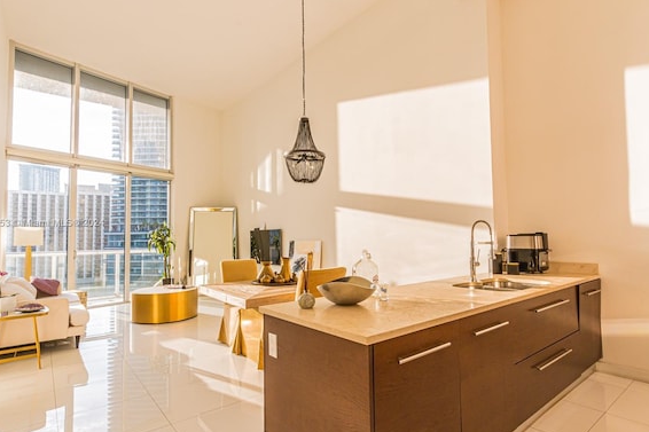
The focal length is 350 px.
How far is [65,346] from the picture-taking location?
3.98 meters

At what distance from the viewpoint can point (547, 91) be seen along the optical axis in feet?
10.8

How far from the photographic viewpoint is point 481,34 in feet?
11.4

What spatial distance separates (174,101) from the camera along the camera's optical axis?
7327mm

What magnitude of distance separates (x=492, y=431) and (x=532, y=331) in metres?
0.66

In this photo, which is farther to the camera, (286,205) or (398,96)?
(286,205)

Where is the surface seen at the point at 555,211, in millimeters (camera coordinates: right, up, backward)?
(2121, 40, -3220)

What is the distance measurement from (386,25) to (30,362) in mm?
5445

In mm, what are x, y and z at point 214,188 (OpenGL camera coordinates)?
(-2456, 612, -7875)

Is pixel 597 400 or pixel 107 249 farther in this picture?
pixel 107 249

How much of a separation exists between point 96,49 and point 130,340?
14.6ft

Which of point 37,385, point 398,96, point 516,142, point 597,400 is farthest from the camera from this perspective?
point 398,96

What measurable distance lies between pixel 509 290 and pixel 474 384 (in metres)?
0.80

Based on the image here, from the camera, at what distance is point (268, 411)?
1653mm

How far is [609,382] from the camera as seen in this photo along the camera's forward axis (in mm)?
2757

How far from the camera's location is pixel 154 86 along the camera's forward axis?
22.4 feet

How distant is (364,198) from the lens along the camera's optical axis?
4.66 m

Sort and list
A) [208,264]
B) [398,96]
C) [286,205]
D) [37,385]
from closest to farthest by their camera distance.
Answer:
[37,385] → [398,96] → [286,205] → [208,264]

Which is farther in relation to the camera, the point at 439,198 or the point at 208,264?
the point at 208,264

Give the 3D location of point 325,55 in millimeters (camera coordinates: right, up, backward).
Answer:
(9, 2449, -5410)

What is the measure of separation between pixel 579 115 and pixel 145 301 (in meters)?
5.50

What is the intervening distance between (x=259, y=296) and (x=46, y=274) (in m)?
4.65

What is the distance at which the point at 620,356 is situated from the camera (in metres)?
2.85
